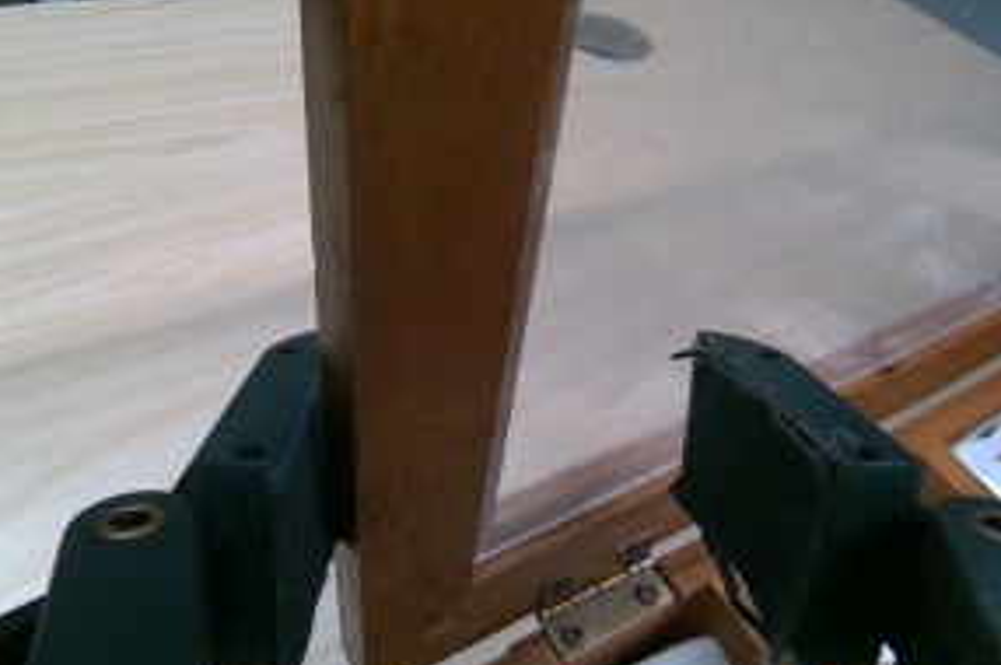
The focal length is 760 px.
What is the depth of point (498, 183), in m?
0.064
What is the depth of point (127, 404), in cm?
19.5
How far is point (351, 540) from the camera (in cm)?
8.4
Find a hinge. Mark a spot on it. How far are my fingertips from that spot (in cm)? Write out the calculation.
Where the fingertips would meet: pixel (523, 404), depth ≈ 11.4 cm
Hinge: pixel (614, 593), depth ≈ 12.7 cm
Forward = object depth - fingertip depth = 12.7 - 11.4 = 1.3 cm
Right of the fingertips ≈ 1.6 cm
Down from the fingertips ≈ 3.3 cm
Straight-line distance = √(forward² + right² + down²) = √(1.3² + 1.6² + 3.3²) = 3.9 cm
